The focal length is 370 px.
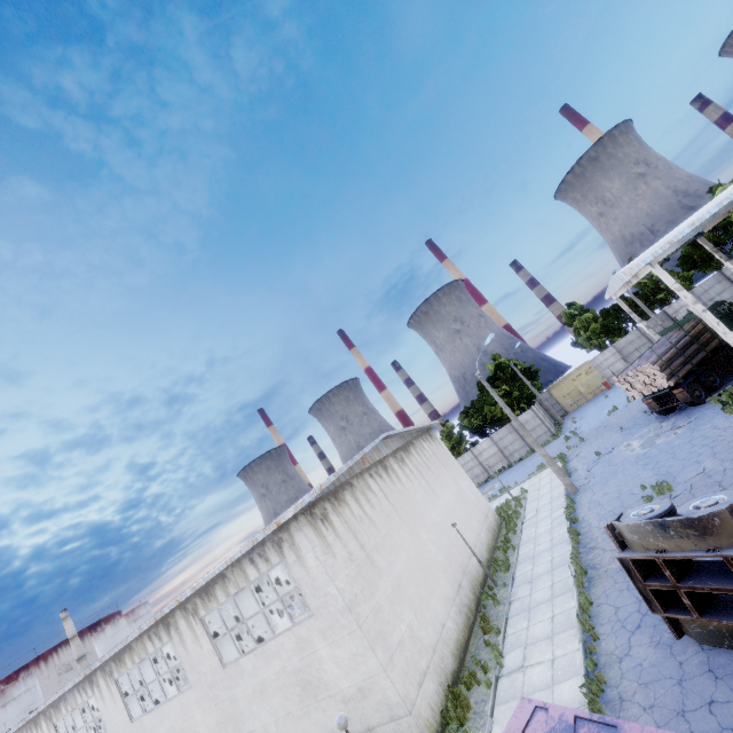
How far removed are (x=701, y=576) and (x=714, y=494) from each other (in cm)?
182

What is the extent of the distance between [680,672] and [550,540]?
10.4m

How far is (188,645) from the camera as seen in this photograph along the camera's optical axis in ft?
50.1

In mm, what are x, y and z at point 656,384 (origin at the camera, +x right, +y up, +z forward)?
(17181, -1050, 21688)

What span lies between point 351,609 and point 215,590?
6110 mm

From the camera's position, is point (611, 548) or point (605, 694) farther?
point (611, 548)

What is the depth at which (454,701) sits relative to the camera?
11.9m

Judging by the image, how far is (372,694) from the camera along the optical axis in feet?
37.4

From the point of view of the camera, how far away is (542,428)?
38969 millimetres

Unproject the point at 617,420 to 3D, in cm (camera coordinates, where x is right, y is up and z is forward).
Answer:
(1981, -429, 2888)

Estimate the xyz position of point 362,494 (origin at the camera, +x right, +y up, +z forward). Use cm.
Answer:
(-18, -560, 1608)

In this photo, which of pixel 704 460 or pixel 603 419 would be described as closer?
pixel 704 460

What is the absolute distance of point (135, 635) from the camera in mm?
16203

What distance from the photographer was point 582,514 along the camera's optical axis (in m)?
18.4

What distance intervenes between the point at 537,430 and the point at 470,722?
3225 cm

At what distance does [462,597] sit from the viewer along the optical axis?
1638cm

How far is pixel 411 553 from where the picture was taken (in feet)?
52.0

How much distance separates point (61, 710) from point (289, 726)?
17178 mm

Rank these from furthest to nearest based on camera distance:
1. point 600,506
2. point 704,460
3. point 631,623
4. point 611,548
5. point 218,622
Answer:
point 218,622 → point 600,506 → point 704,460 → point 611,548 → point 631,623

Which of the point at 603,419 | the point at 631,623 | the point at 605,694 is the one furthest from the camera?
the point at 603,419

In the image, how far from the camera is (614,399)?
36281 mm

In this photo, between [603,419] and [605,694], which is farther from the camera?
[603,419]

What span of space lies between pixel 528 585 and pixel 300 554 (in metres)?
10.2
